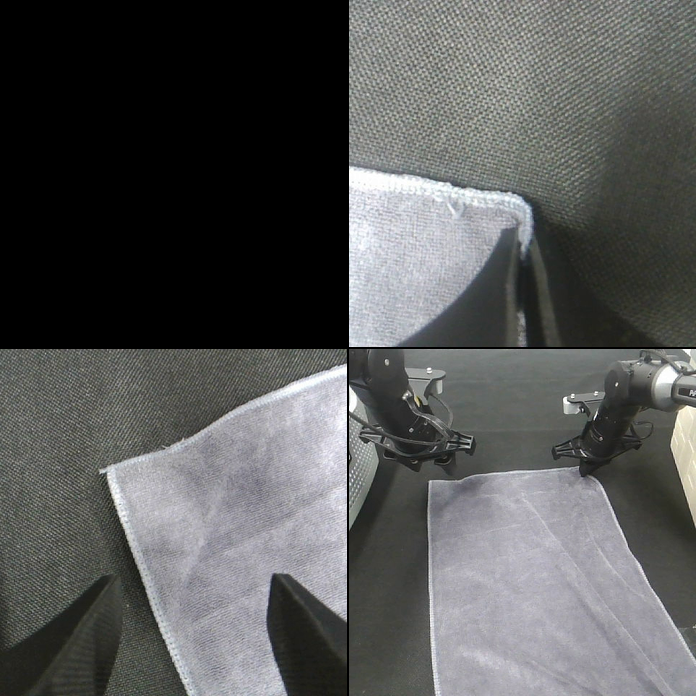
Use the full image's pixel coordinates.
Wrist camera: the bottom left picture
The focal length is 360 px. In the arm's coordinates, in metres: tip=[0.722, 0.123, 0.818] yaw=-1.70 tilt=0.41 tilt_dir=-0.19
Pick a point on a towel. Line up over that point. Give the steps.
Towel: at (290, 509)
Going straight down, the gripper lands at: (187, 568)
Error right in the image ≈ 0.061 m
Error up in the image ≈ 0.036 m
Image right, in the arm's axes = (cos(yaw), sin(yaw)) = (cos(-1.70), sin(-1.70)) = (-0.129, -0.992)
Image up, in the arm's axes = (-sin(yaw), cos(yaw)) = (0.992, -0.129)
Move = error right · image right + error up · image up = 0.061 · (-0.129, -0.992) + 0.036 · (0.992, -0.129) = (0.028, -0.065) m
New position = tip + move = (0.722, 0.123) + (0.028, -0.065) = (0.750, 0.058) m
Distance to move = √(0.028² + (-0.065)²) = 0.071 m
Lined up already (within 0.02 m)? 0.071 ≥ 0.02, so no
